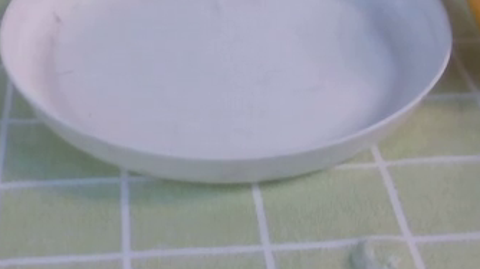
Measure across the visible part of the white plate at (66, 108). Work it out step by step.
Physical size ~ 17.8 cm
Edges: (0, 51), (450, 51)
Apparent size = 450 - 0 = 450 px
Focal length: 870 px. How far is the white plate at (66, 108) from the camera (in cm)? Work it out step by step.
Distance from the camera = focal length * physical size / apparent size = 870 * 17.8 / 450 = 34.4 cm
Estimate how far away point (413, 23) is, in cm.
37.1
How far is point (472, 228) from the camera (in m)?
0.298
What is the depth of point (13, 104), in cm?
36.3
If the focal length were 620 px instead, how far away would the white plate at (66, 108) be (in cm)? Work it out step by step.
Distance from the camera = focal length * physical size / apparent size = 620 * 17.8 / 450 = 24.5 cm
